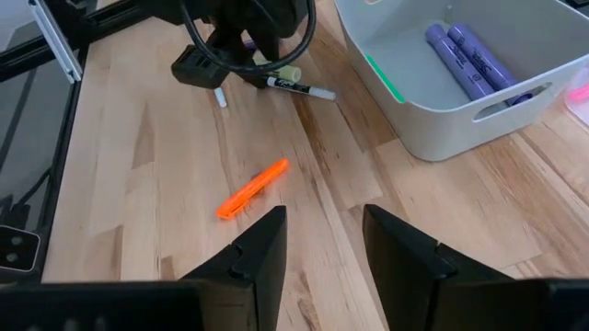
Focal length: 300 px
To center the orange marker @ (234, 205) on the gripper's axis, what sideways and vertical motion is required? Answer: Left by 0.074 m, down by 0.082 m.
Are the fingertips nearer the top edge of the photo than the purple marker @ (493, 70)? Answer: No.
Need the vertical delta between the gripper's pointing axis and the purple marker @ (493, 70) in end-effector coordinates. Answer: Up by 0.042 m.
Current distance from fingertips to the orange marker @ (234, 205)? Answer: 0.195 m.
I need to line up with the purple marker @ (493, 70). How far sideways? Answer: Right by 0.173 m.
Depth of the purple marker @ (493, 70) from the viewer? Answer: 0.279 m.
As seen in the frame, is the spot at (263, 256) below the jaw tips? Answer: Yes.
